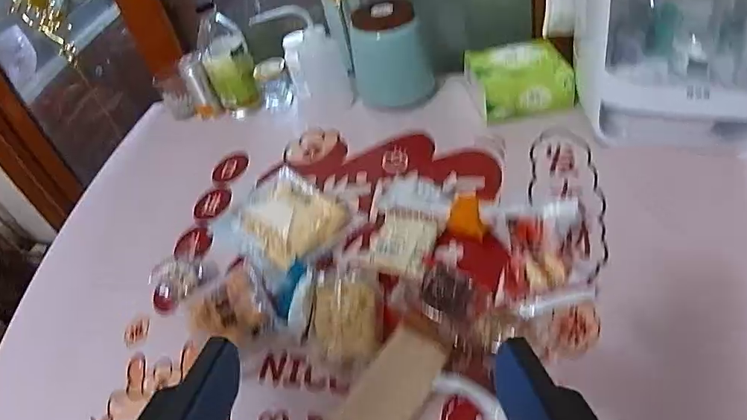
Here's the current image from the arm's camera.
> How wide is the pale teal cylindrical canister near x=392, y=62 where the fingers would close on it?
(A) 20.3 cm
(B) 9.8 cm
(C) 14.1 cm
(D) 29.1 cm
B
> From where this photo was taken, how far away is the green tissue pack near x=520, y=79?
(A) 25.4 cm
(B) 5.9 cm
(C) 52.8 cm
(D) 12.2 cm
C
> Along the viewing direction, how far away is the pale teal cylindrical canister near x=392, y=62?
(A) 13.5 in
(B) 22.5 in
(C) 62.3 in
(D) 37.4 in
B
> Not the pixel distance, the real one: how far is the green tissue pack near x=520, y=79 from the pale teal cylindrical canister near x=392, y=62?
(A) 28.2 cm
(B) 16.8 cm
B
